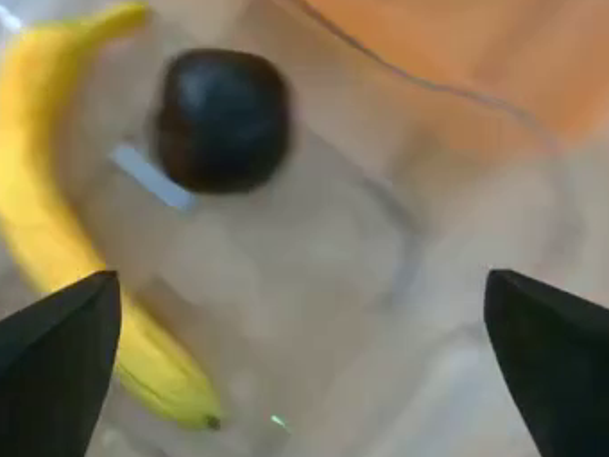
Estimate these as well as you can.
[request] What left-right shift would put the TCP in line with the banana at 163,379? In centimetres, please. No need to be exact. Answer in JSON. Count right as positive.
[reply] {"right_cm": -4}
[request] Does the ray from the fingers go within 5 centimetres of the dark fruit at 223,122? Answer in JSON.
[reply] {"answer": true}
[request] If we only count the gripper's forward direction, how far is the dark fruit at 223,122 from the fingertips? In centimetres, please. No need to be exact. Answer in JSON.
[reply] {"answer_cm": 10}
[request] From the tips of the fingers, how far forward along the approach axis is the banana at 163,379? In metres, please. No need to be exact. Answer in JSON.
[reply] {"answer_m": 0.08}
